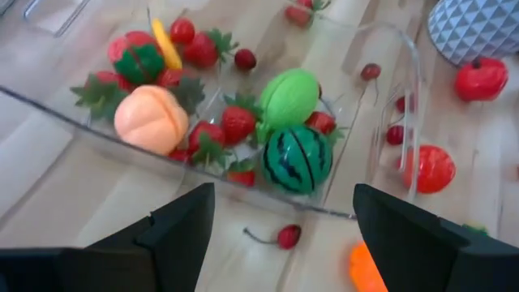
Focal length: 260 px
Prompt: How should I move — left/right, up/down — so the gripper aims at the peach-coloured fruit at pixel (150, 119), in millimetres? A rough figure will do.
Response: left: 92, then up: 10

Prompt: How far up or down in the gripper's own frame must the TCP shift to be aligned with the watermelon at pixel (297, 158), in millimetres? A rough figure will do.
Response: down: 21

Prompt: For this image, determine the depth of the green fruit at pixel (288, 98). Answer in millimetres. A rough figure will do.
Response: 238

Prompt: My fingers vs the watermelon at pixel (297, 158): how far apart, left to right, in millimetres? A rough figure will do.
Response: right: 17

